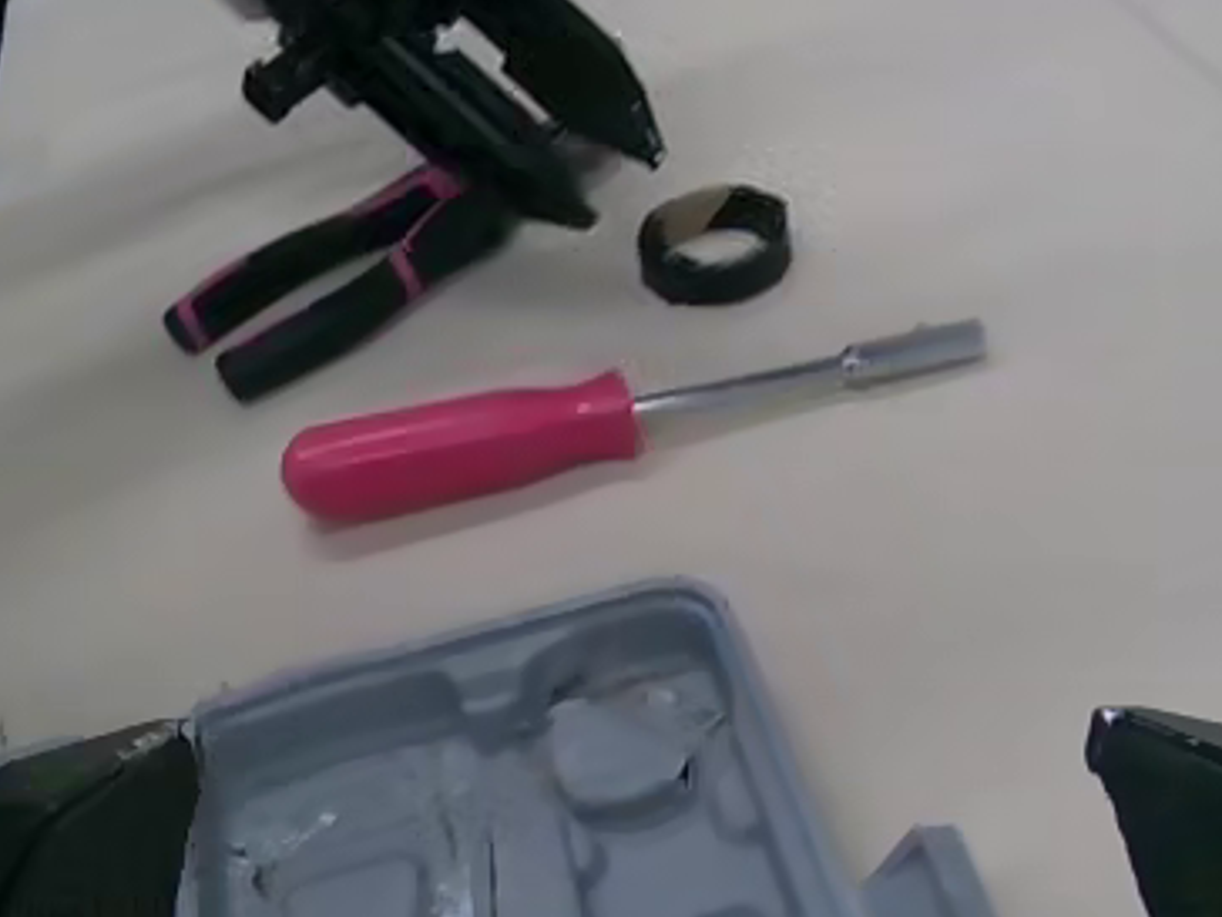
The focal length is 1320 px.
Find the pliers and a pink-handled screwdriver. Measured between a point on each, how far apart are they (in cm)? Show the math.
Pliers: at (428, 223), depth ≈ 38.4 cm
Pink-handled screwdriver: at (421, 458), depth ≈ 32.4 cm
Gap across the image ≈ 7.6 cm
Depth gap = 38.4 − 32.4 = 6.0 cm
Total distance = √(gap across the image² + depth gap²) = √(7.6² + 6.0²) = 9.7 cm
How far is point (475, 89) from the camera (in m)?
0.35
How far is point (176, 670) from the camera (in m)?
0.32
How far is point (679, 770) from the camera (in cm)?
25.6
